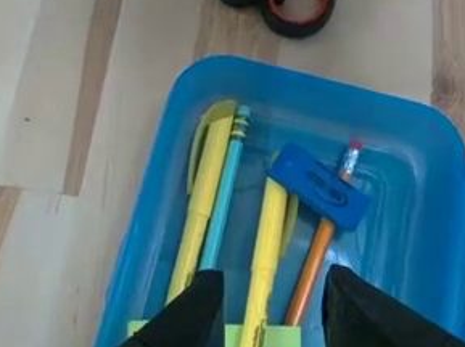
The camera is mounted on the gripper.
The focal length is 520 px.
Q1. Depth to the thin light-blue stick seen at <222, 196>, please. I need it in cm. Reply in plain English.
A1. In camera coordinates, the thin light-blue stick seen at <222, 196> has a depth of 25.6 centimetres.

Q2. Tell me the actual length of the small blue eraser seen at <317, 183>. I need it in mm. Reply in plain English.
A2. The estimate for the length of the small blue eraser seen at <317, 183> is 50 millimetres.

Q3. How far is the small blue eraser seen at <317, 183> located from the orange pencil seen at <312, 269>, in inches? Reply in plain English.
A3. Measured in 3D, the distance from the small blue eraser seen at <317, 183> to the orange pencil seen at <312, 269> is 1.6 inches.

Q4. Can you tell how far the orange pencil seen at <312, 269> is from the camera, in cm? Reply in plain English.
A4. The distance from the camera to the orange pencil seen at <312, 269> is 25.2 centimetres.

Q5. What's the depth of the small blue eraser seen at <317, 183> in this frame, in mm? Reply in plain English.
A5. The small blue eraser seen at <317, 183> appears at a camera distance of 252 millimetres.

